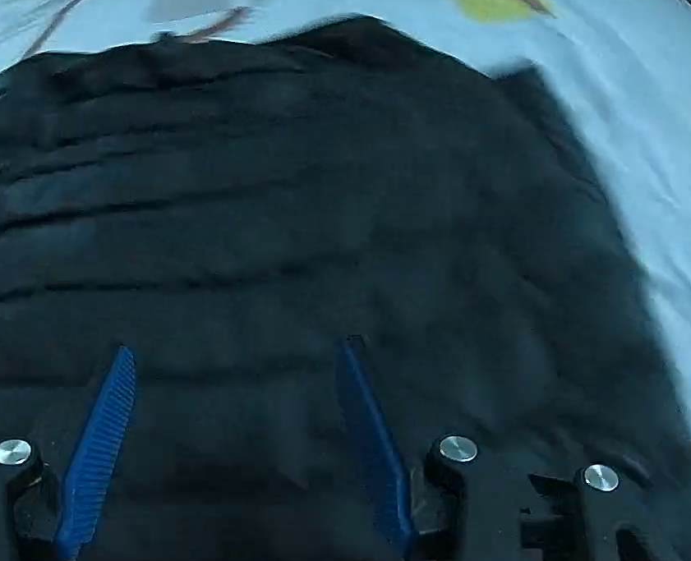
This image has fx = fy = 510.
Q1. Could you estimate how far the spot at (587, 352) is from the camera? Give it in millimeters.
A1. about 177 millimeters

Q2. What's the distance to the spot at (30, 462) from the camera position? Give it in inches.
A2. about 2.6 inches

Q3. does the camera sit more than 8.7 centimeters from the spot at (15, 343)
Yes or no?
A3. yes

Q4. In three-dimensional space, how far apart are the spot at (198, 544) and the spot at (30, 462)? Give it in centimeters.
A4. about 9.4 centimeters

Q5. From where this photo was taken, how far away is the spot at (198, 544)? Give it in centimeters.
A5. about 14.1 centimeters

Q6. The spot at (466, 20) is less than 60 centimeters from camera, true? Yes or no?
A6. yes

